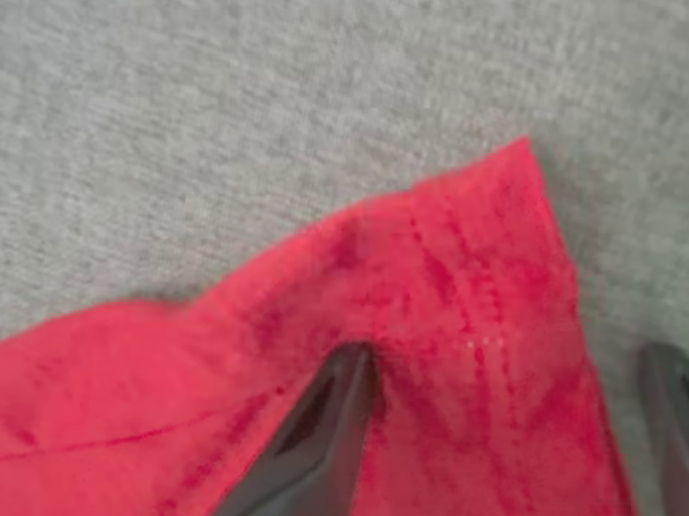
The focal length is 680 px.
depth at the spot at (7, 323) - 11.1 centimetres
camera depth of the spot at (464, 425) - 9.5 centimetres
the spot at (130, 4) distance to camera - 9.8 centimetres
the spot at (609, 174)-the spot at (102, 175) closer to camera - the spot at (609, 174)
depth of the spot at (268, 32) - 9.2 centimetres
